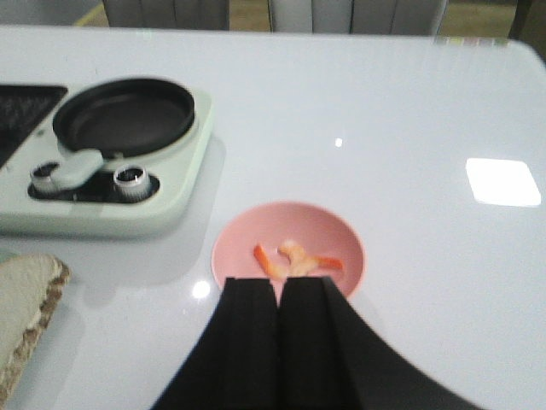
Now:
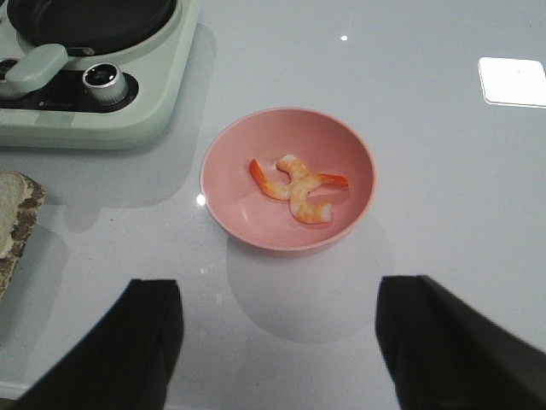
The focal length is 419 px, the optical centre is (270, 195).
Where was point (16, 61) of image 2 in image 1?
[57, 163]
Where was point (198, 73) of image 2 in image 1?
[210, 172]
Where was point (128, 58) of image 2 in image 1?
[152, 161]
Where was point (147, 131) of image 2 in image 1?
[165, 219]
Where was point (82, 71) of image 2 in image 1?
[113, 171]
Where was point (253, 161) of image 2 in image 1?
[258, 245]
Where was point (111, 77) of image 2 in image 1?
[136, 176]
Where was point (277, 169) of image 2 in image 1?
[279, 253]
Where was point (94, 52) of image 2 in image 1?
[123, 155]
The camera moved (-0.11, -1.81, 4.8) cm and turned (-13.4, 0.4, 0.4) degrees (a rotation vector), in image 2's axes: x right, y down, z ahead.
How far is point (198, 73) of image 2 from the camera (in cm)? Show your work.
Same point in image 1: (210, 172)
Lens distortion: small
Without the rotation = (210, 172) rotated by (13.4, -0.4, -0.4) degrees = (204, 71)
Parallax in x = 204 - 198 = 6 px, too small to triangulate
Estimated depth ≈ 47.1 cm
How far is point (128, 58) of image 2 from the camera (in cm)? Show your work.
Same point in image 1: (152, 161)
Lens distortion: small
Without the rotation = (152, 161) rotated by (13.4, -0.4, -0.4) degrees = (142, 59)
Parallax in x = 142 - 128 = 14 px
Pixels from centre = 142 - 270 = -128 px
Depth = (focal length * move right - pixels from centre * move ahead) / parallax = (419 * (-0.11) - (-128) * 4.8) / 14 = (-46.09 - (-614.4)) / 14 = 568.31 / 14 = 40.6 cm
